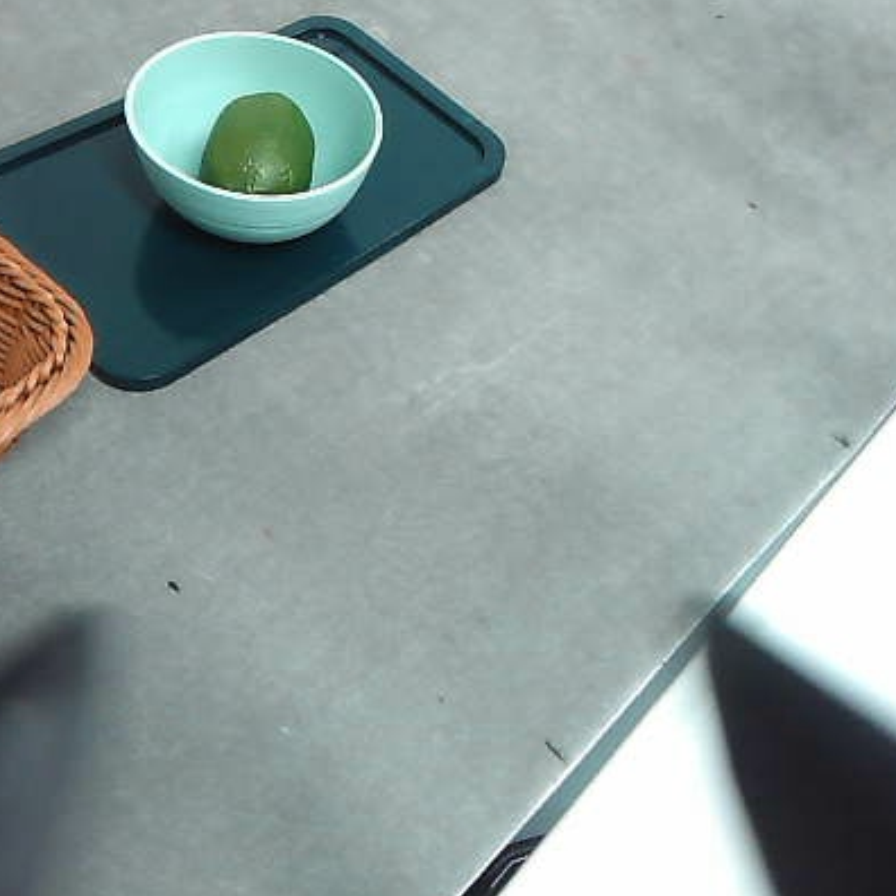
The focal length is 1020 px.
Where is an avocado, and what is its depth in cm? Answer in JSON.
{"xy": [259, 143], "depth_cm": 50.2}
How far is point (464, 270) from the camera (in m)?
0.533
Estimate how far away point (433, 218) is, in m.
0.551
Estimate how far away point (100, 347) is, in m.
0.463
